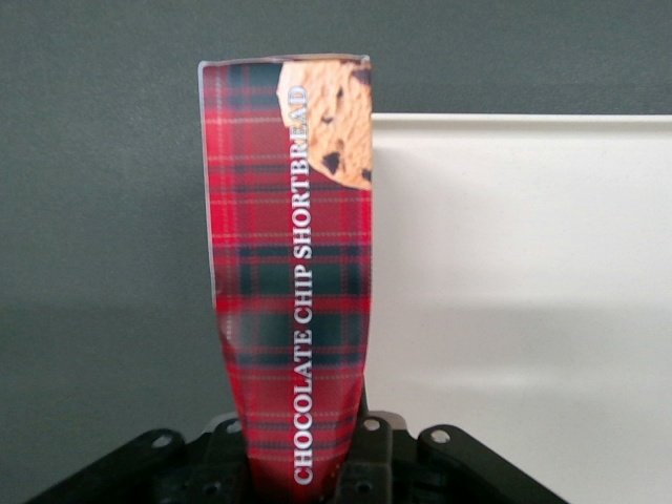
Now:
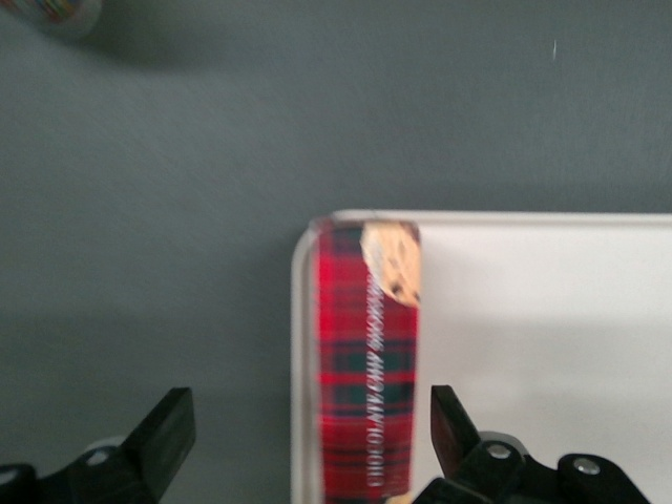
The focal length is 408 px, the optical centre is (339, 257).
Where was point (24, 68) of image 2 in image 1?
out of view
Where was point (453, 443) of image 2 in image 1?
on the gripper
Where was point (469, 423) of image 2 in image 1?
on the gripper
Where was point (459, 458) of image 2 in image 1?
on the gripper
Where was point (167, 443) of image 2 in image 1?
on the gripper
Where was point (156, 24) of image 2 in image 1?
out of view
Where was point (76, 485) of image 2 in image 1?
on the gripper
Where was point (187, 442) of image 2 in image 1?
on the gripper
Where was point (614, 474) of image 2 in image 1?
on the gripper
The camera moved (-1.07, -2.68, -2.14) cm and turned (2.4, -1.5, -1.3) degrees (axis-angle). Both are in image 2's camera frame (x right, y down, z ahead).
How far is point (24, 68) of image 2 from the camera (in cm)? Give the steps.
Match in image 1: out of view, so can't triangulate
Estimated depth ~ 23.1 cm
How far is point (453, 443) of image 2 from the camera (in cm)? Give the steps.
Match in image 1: it moves with the camera, so can't triangulate
Estimated depth ~ 11.6 cm
